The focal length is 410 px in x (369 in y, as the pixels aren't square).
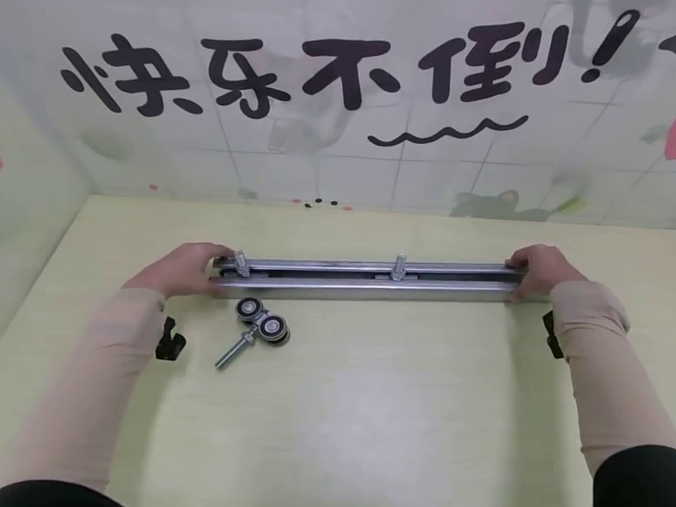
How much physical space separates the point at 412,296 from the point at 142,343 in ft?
1.118

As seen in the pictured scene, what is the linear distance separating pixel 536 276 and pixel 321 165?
33.8 centimetres

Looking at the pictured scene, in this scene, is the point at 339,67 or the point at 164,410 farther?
the point at 164,410

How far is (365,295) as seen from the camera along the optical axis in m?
0.583

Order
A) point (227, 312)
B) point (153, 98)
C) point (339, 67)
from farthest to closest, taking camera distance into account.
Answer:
point (227, 312) > point (153, 98) > point (339, 67)

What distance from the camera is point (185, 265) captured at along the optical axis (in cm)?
47.6

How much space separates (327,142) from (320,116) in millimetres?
47

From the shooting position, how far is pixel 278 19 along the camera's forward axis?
0.403m

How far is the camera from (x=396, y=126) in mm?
511

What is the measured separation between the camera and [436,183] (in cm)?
61.3

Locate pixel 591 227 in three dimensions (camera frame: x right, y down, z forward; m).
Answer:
(0.422, -0.047, 0.657)

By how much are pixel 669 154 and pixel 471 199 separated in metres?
0.272

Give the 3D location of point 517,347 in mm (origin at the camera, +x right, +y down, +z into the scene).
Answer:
(251, 145, 567)

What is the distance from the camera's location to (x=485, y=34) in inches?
15.42

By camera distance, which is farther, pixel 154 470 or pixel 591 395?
pixel 154 470

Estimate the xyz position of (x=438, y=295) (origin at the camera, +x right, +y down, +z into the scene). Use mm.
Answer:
(145, 67, 585)

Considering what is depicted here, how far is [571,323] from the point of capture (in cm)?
40.3

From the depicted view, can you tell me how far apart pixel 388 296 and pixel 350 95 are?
0.984 ft

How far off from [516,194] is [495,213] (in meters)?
0.059

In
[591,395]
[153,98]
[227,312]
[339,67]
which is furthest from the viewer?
[227,312]

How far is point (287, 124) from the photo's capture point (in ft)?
1.729

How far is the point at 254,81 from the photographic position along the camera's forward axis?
468 millimetres

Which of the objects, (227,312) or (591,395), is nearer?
(591,395)
